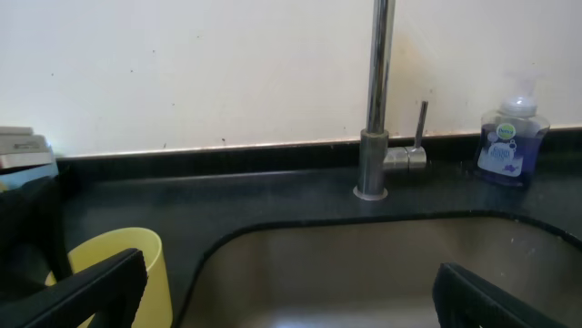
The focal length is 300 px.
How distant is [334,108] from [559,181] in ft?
1.152

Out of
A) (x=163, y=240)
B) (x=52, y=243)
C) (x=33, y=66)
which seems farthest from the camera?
(x=33, y=66)

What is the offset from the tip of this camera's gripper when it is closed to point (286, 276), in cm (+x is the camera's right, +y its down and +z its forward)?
(-0.4, 11.6, 31.1)

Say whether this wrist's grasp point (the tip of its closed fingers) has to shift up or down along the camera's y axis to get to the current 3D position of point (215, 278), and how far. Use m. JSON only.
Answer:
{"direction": "down", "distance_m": 0.092}

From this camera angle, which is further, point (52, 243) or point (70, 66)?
point (70, 66)

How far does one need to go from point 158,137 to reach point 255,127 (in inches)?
6.48

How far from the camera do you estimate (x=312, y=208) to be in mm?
403

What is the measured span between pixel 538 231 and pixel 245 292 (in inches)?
14.62

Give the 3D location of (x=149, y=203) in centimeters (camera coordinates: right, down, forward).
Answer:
(-20.6, 5.4, 43.6)

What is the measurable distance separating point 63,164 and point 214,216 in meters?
0.294

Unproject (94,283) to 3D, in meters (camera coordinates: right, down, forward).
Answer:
(-0.049, 0.029, 0.074)

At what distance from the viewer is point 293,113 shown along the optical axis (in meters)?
0.488

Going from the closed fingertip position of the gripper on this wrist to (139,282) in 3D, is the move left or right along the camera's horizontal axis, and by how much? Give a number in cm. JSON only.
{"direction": "left", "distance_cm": 4.8}

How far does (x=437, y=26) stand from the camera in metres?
0.442

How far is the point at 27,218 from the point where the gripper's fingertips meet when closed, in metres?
0.152

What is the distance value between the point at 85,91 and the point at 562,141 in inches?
31.36

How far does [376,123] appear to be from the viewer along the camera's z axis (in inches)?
15.16

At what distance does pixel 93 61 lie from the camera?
0.446 metres

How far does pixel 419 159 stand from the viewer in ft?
1.320

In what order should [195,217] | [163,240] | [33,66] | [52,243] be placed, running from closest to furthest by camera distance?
[52,243] < [163,240] < [195,217] < [33,66]

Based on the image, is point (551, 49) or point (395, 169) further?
point (551, 49)

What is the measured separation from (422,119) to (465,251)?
7.40 inches

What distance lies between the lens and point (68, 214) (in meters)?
0.422

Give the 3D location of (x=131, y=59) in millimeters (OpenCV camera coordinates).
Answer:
(-238, -162, 447)

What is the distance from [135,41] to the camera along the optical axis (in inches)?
17.14

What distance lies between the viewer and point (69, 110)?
18.75 inches
